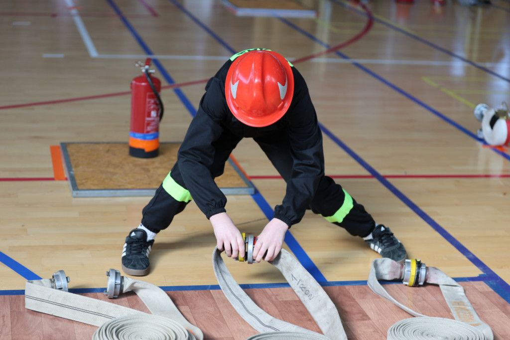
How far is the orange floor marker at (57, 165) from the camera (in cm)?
462.9
